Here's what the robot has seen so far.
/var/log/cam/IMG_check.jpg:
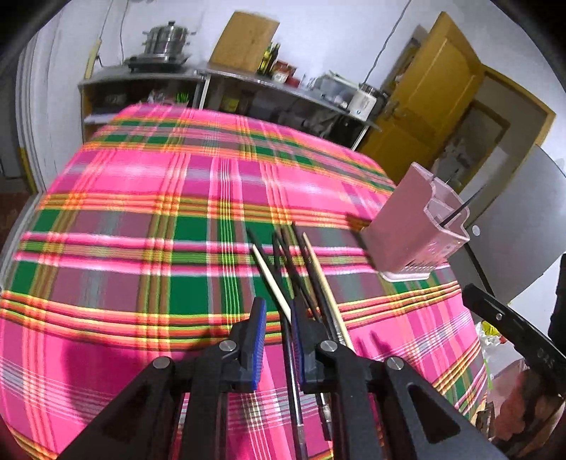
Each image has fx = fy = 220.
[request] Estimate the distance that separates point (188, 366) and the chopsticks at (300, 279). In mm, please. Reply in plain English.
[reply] The chopsticks at (300, 279) lies at a distance from point (188, 366) of about 171 millimeters.
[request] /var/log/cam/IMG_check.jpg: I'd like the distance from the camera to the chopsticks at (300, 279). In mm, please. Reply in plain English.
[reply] In camera coordinates, the chopsticks at (300, 279) has a depth of 228 millimeters.
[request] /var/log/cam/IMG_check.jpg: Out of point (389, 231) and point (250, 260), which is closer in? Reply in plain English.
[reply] Of point (389, 231) and point (250, 260), the lower depth value goes to point (250, 260).
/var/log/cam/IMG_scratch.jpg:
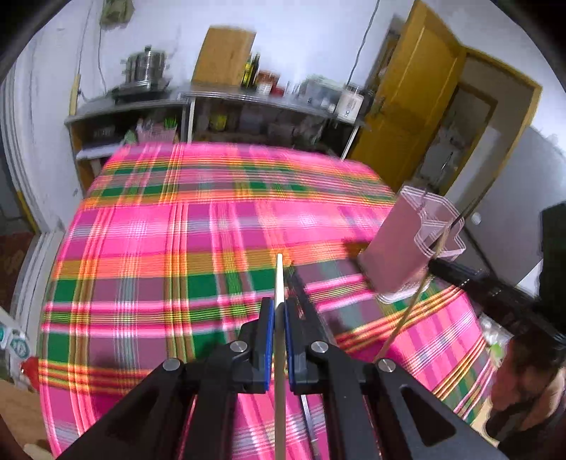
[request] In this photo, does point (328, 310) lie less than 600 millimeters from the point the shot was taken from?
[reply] Yes.
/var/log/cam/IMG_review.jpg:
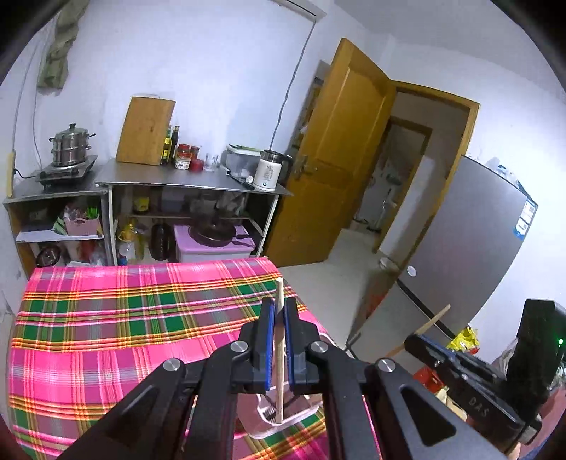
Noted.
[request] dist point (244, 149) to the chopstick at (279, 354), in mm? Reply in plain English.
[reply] Measured in 3D, the distance from point (244, 149) to the chopstick at (279, 354) is 1417 millimeters.
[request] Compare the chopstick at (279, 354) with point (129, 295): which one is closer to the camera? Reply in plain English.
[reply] Checking the chopstick at (279, 354) against point (129, 295), the one with less depth is the chopstick at (279, 354).
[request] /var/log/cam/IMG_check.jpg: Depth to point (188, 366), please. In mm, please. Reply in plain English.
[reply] Point (188, 366) is at a depth of 66 millimeters.
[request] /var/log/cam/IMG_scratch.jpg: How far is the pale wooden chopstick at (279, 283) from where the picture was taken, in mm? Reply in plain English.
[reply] The pale wooden chopstick at (279, 283) lies at roughly 135 millimeters from the camera.
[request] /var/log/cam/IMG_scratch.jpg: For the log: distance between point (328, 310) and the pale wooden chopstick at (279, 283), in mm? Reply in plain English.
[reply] Point (328, 310) and the pale wooden chopstick at (279, 283) are 157 millimeters apart.
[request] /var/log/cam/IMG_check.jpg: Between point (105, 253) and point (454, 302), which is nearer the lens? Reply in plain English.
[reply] Weighing point (454, 302) against point (105, 253) for camera distance, the nearer is point (105, 253).
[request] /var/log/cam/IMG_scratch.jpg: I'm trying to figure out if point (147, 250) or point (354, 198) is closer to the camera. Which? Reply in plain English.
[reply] Of point (147, 250) and point (354, 198), the shallower in depth is point (147, 250).
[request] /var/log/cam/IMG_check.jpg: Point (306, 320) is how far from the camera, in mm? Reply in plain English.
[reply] Point (306, 320) appears at a camera distance of 95 millimeters.
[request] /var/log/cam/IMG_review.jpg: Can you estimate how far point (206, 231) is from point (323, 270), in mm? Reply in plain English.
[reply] Going straight from point (323, 270) to point (206, 231) covers 1263 millimeters.
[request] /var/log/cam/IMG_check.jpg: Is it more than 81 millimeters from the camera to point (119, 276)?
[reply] Yes.
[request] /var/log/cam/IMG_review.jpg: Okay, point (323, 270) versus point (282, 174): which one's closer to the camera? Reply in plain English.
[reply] Point (323, 270) and point (282, 174) differ in depth, and the closer of them is point (282, 174).
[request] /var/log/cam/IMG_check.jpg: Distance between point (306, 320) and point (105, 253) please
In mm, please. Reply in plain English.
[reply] distance from point (306, 320) to point (105, 253) is roughly 192 millimeters
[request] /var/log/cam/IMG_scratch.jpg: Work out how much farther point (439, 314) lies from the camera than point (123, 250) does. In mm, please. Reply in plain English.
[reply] Point (439, 314) sits deeper in the scene than point (123, 250), by 75 millimeters.
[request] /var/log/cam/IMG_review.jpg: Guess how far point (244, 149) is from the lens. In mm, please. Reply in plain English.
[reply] The camera is separated from point (244, 149) by 1319 millimeters.
